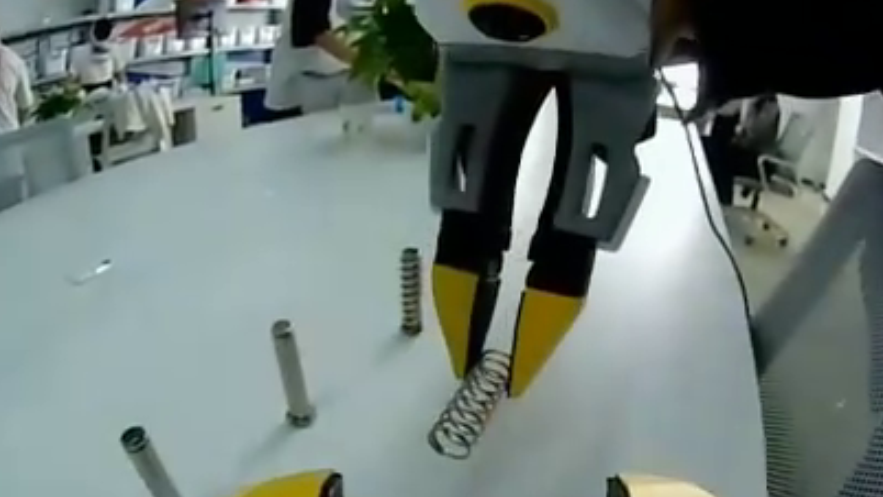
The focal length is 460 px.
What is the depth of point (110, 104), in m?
1.863
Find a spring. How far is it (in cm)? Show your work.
Position in the image: (455, 432)
Edges: (443, 453), (503, 353)
Size in pixels = √((503 − 443)² + (453 − 353)²) = 117 px
Real size ≈ 4.6 cm
Distance from the camera = focal length × real size ÷ size in pixels = 460 × 4.6 ÷ 117 = 18.1 cm
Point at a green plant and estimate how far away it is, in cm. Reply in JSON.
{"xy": [398, 53], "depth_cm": 73.9}
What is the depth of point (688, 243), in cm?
49.5
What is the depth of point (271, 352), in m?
0.289
